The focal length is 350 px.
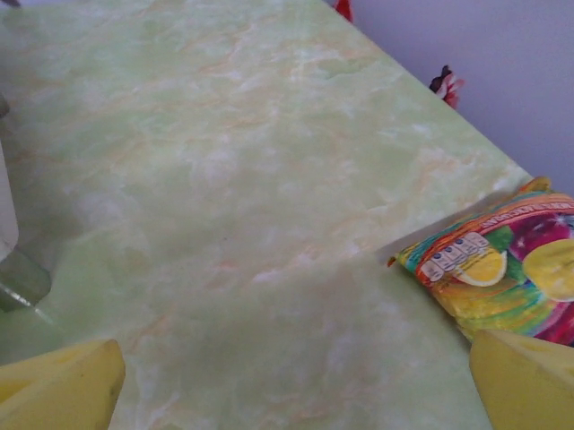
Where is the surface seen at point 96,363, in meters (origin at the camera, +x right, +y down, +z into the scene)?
(-0.046, 0.035, 0.083)

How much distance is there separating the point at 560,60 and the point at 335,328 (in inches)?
9.52

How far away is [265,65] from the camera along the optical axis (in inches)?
12.15

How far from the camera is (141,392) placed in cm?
15.4

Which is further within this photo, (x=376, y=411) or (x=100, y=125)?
(x=100, y=125)

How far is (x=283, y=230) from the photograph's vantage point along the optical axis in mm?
210

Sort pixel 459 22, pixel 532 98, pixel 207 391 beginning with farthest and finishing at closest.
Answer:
pixel 459 22 > pixel 532 98 > pixel 207 391

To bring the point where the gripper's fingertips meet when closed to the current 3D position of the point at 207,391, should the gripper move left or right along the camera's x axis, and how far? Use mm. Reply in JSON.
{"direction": "left", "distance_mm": 39}

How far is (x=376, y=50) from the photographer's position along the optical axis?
1.107 feet

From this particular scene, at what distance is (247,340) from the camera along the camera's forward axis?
0.17m

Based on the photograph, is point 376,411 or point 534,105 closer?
point 376,411

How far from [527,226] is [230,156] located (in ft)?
0.61

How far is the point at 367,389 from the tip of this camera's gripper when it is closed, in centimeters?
8.9

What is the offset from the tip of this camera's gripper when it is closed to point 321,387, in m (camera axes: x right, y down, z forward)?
(0.013, 0.043, 0.068)

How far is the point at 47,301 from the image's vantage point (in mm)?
175

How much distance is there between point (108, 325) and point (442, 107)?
0.29 meters

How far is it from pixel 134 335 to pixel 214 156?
0.410 feet

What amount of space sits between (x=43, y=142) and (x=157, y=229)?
0.11 metres

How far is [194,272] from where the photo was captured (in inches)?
7.48

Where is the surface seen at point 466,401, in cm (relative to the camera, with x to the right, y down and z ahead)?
(8.3, 8.7, 16.1)

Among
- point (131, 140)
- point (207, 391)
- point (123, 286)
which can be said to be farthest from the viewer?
point (131, 140)

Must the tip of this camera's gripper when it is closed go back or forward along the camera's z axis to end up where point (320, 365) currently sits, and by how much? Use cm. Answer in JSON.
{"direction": "forward", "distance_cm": 7.4}

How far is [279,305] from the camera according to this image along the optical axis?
0.18m

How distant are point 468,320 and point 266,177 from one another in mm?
143

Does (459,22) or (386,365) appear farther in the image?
(459,22)

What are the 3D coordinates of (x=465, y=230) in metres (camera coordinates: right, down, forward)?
(0.098, 0.008, 0.192)

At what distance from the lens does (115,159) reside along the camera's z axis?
23.2cm
